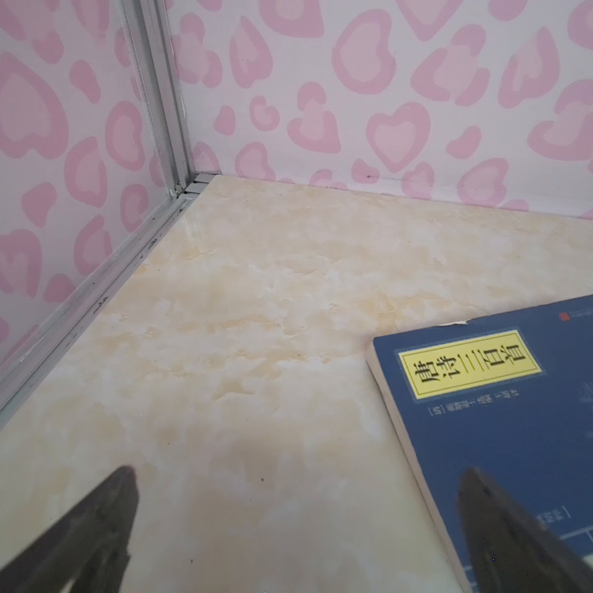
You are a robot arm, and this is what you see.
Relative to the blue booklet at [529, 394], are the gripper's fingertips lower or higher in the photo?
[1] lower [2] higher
1

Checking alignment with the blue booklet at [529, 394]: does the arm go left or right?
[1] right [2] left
1

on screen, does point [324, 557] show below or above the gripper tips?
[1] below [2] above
1

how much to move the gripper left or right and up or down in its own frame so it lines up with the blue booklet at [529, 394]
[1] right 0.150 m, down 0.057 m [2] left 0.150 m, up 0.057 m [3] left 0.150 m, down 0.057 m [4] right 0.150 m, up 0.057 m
1

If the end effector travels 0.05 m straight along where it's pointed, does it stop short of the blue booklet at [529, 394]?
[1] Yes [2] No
1

